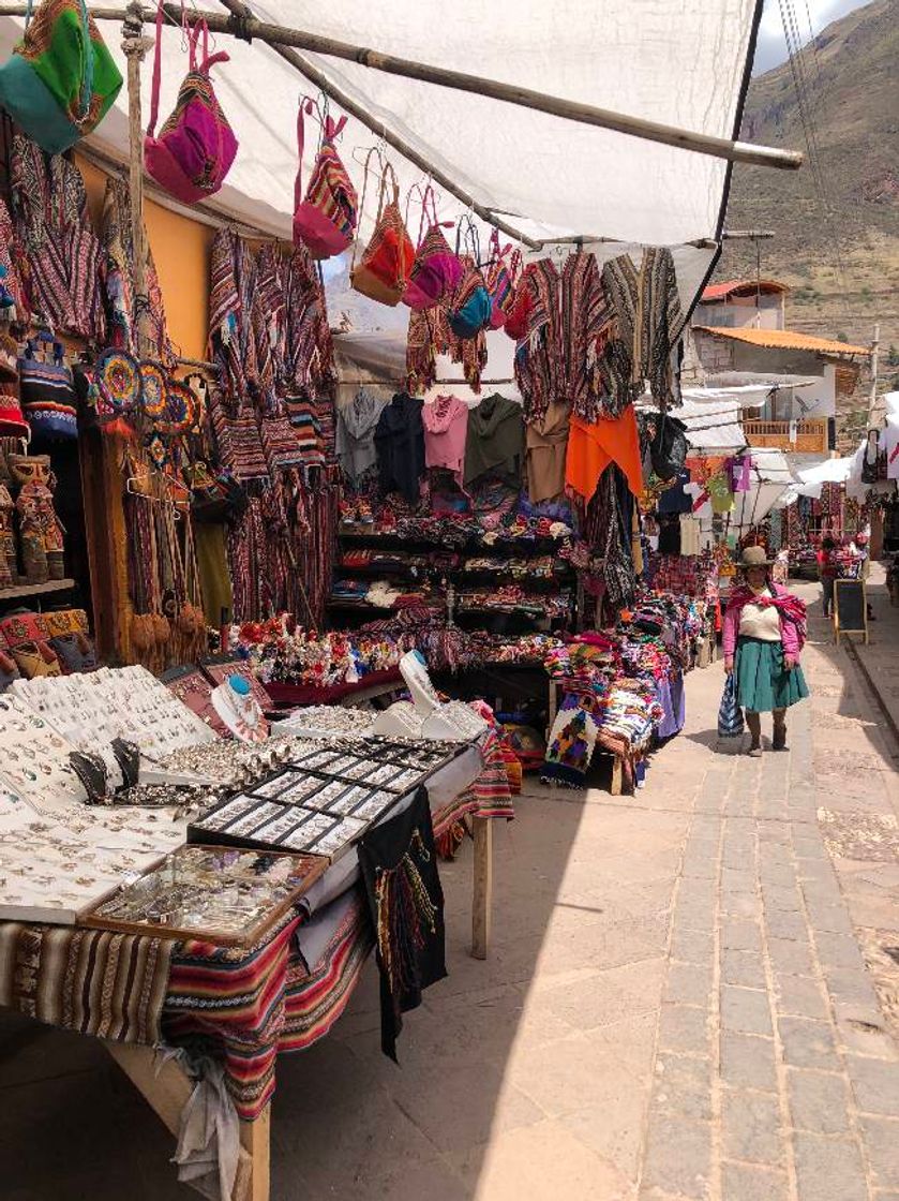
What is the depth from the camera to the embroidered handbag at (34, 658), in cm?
378.1
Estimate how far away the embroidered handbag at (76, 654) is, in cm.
411.7
